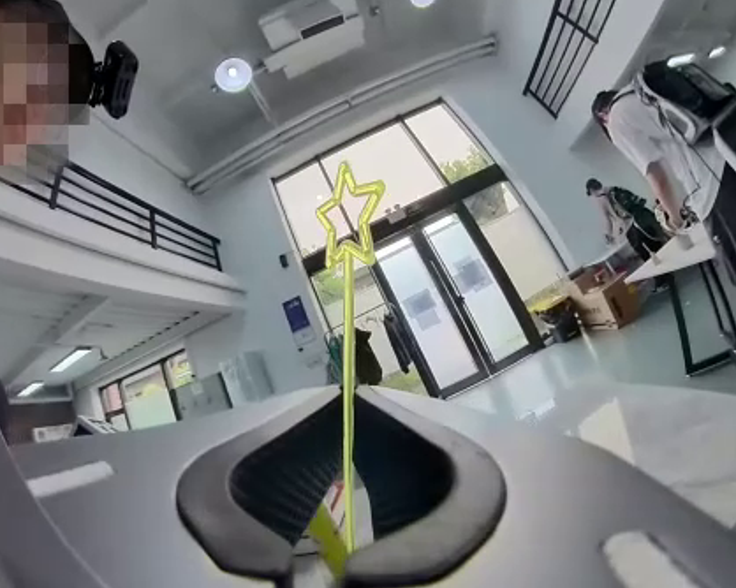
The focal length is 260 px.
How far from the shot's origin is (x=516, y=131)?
134.02 inches

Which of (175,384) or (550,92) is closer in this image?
(550,92)

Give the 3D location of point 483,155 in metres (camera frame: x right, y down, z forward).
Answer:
(1.884, -2.158, 3.740)

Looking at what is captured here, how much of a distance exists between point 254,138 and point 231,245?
78.71 inches

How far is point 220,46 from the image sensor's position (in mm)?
2585

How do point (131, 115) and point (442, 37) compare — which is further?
point (442, 37)

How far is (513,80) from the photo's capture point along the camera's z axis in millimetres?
3488

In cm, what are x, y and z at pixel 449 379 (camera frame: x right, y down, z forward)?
(108.3, 114.4, 346.3)

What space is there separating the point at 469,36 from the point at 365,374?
6.020m

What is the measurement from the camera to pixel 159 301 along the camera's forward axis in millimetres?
2354

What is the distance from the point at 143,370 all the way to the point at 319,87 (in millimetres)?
6319

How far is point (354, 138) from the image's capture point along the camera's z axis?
13.384 feet

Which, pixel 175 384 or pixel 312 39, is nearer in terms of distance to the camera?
pixel 312 39

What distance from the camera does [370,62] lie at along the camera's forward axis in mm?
3789

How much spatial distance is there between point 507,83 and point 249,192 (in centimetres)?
490.1

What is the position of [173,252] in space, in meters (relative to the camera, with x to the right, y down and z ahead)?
(-2.482, -0.469, 2.882)

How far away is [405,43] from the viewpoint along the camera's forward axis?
3.632 metres

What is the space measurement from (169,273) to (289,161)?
8.789 ft

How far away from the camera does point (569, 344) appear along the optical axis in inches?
112.12

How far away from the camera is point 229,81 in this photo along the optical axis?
2566mm

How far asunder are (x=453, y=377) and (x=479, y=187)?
9.010ft
